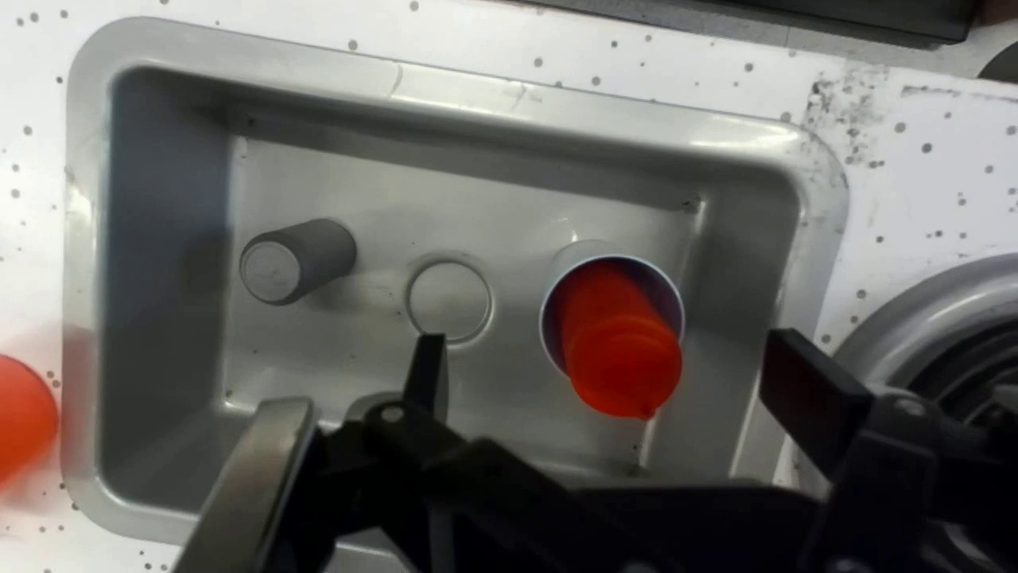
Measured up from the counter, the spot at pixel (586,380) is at 26 mm.
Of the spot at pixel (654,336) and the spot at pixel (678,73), the spot at pixel (678,73) is lower.
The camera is 192 mm above the counter.
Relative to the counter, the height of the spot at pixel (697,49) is 0 mm.
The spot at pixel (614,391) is 28 mm above the counter.
